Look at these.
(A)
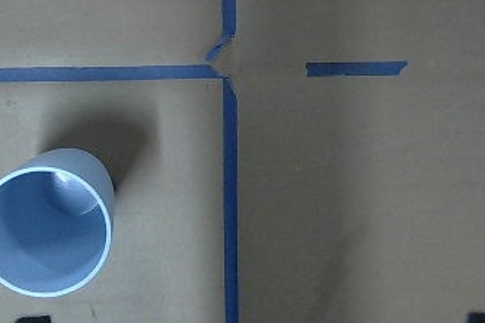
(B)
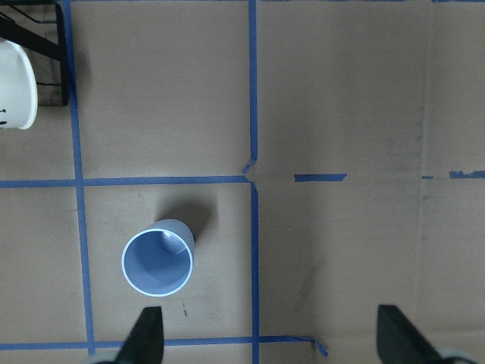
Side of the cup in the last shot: left.
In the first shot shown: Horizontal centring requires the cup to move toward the right.
